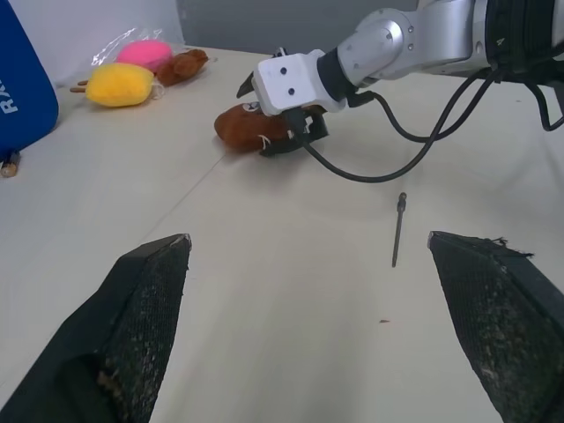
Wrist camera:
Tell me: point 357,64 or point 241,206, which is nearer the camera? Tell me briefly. Looks like point 357,64.
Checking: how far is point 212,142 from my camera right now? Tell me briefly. Somewhere near 45.0 centimeters.
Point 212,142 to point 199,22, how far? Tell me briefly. That's roughly 54.0 centimeters.
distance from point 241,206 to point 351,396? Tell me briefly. Approximately 20.3 centimeters.
